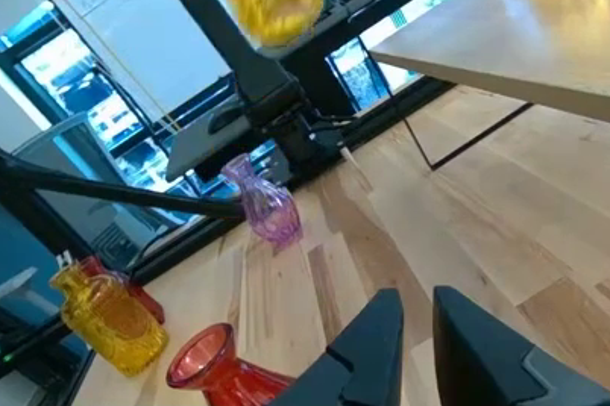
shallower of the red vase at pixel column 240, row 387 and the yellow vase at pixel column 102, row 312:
the red vase
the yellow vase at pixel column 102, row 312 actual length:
131 mm
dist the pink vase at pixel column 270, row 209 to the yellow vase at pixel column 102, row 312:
208 mm
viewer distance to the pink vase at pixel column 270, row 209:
582 mm
